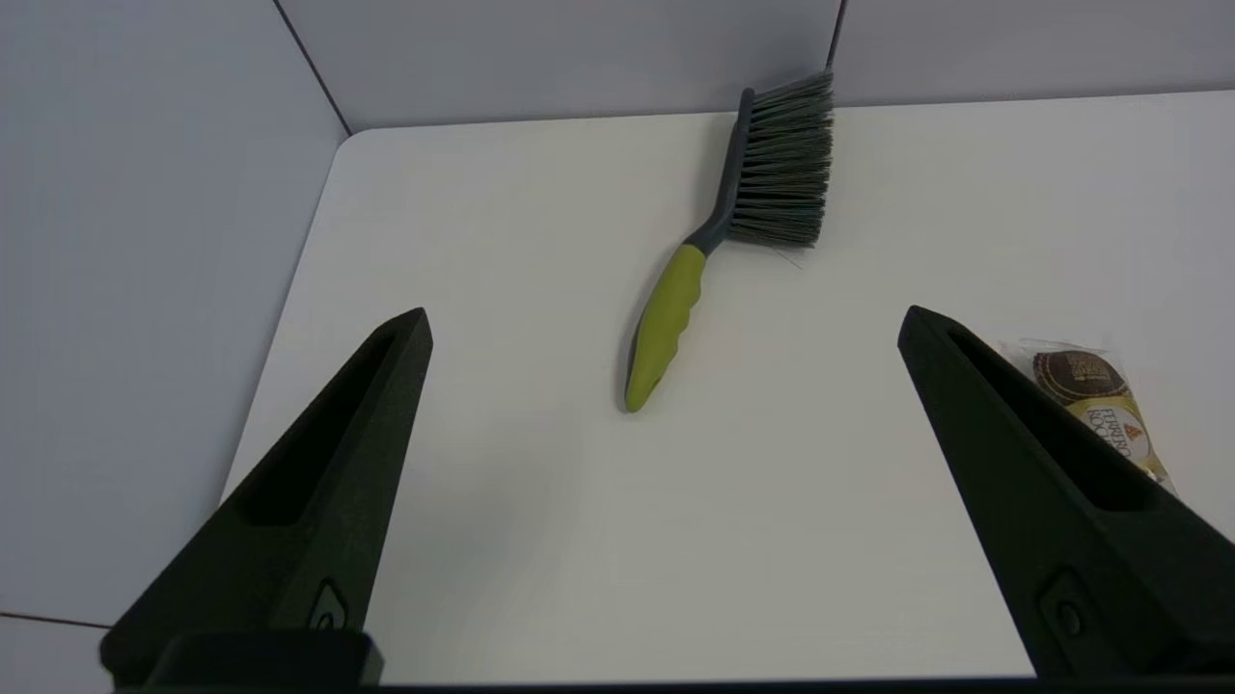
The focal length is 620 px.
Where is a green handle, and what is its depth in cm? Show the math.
Pixel: (675, 295)
Edges: (628, 409), (694, 247)
Size in the image = sqrt((694 - 628)^2 + (409 - 247)^2) = 175 px
Actual size: about 11.6 cm
Depth = focal length * actual size / size in the image = 620 * 11.6 / 175 = 41.1 cm
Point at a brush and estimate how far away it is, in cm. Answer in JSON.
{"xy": [778, 160], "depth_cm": 43.7}
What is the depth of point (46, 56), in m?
0.30
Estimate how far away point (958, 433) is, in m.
0.10
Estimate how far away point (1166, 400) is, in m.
0.37
